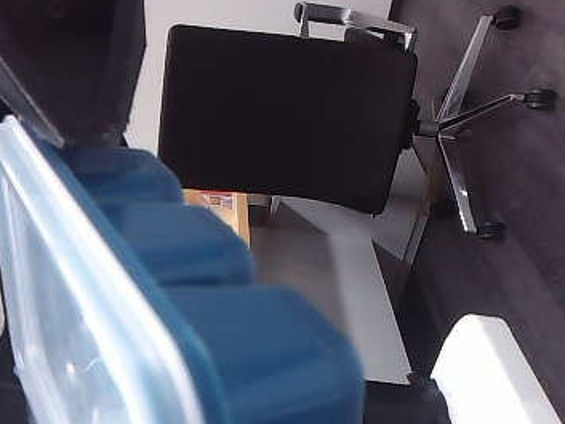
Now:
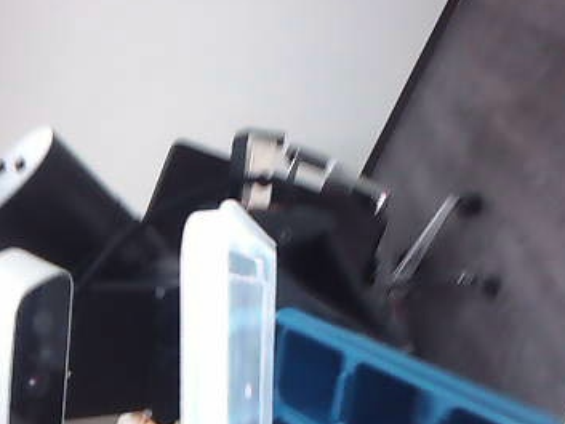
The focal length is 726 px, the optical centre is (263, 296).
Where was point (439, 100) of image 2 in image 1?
out of view
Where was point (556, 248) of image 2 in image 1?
out of view
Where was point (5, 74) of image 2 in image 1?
out of view
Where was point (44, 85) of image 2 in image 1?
hidden
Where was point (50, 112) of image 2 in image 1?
hidden
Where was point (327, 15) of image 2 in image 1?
out of view
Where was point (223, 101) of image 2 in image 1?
out of view
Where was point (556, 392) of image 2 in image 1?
out of view
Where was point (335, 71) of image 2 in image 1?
out of view
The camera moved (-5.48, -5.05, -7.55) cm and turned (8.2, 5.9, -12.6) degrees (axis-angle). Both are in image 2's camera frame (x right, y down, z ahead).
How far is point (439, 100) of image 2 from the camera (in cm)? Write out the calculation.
Match in image 1: out of view, so can't triangulate
Depth by eye ≈ 284.5 cm
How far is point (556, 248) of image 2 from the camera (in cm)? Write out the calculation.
Match in image 1: out of view, so can't triangulate
Depth by eye ≈ 180.7 cm
